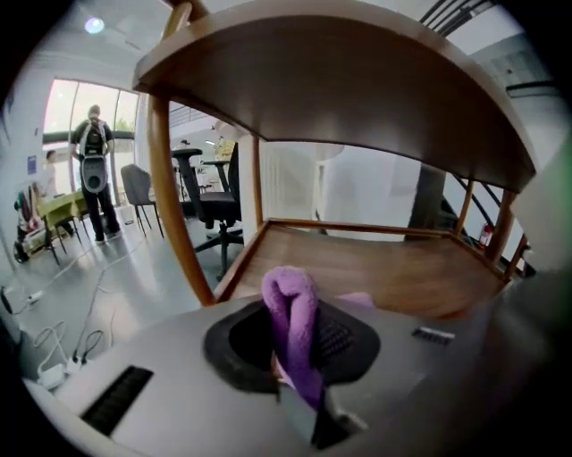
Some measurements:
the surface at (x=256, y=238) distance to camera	11 inches
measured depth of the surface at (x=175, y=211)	4 inches
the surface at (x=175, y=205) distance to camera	4 inches
